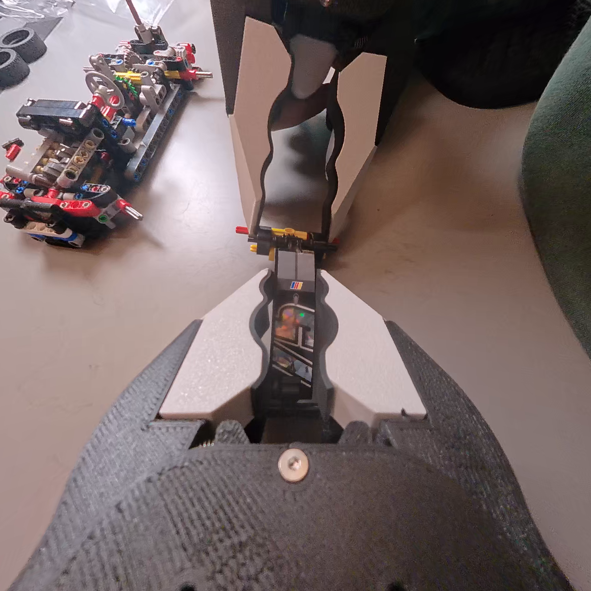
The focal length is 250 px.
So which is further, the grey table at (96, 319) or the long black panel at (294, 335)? That's the grey table.
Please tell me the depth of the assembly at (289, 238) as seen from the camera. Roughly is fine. That's 6 inches.
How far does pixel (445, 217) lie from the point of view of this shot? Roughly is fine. It's roughly 7 inches from the lens.
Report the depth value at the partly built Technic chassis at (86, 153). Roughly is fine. About 7 inches from the camera.
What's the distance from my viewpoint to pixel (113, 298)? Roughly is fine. Maybe 7 inches.
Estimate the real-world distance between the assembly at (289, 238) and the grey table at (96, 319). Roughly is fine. approx 6 inches
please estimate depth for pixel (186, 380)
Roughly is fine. Roughly 3 inches from the viewpoint.
